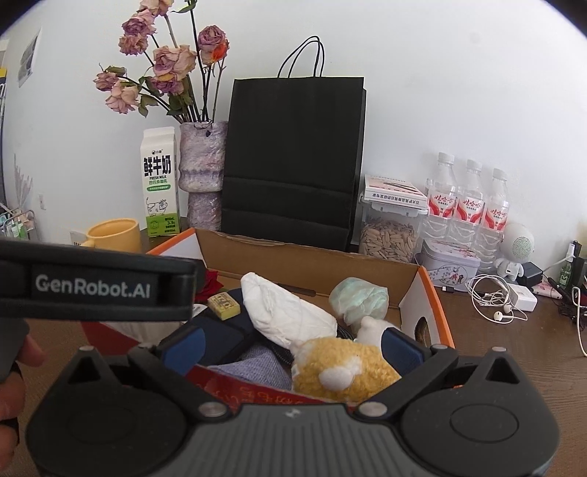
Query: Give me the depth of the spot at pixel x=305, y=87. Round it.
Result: 40 centimetres
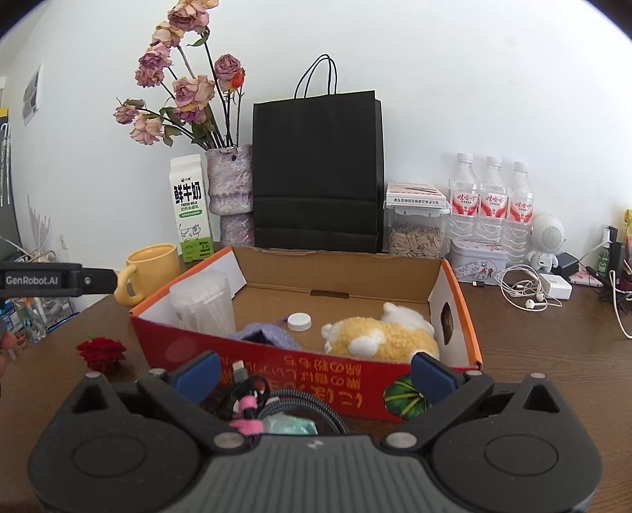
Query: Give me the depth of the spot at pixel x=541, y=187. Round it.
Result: 46 centimetres
